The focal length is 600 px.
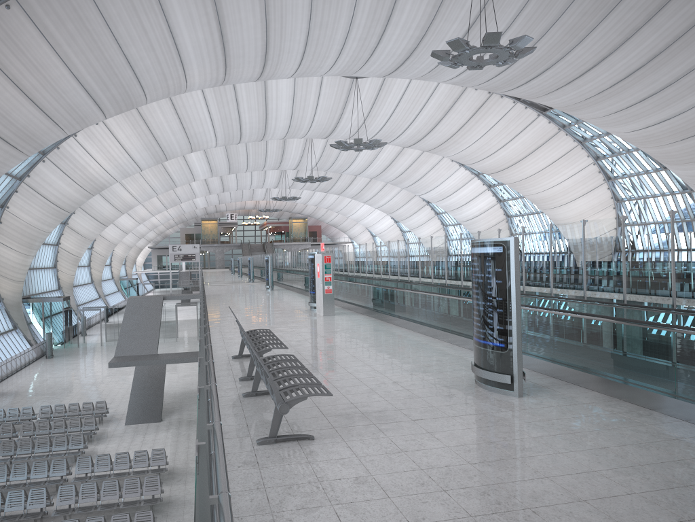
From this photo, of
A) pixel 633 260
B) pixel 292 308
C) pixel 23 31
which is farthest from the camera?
pixel 23 31

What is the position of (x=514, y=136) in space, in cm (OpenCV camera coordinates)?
(1350, -1000, 4858)

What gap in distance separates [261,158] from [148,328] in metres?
39.3

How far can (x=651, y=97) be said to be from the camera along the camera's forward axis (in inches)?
1303

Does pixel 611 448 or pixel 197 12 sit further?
pixel 197 12

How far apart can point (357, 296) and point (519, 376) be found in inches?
463

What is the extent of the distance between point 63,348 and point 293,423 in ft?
157

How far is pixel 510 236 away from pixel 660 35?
23.2 m

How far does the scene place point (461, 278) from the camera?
14700 millimetres

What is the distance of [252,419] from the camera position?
643 centimetres

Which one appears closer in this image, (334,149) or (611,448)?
(611,448)

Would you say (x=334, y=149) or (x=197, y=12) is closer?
(x=197, y=12)

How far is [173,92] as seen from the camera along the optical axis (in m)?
30.8

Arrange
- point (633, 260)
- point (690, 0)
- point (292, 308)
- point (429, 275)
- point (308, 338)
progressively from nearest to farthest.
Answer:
point (633, 260) < point (308, 338) < point (429, 275) < point (292, 308) < point (690, 0)

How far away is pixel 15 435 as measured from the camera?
22623 mm

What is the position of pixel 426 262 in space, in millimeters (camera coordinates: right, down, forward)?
(2239, 48, 17042)

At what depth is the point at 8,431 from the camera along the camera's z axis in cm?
2450

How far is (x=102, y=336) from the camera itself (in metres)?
49.0

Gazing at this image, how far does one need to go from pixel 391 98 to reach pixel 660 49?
1935 cm

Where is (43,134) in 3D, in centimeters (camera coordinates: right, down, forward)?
(-1396, -577, 2761)

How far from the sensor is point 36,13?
2201 centimetres

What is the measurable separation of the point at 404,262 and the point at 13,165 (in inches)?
824

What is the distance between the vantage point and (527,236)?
38.5 feet
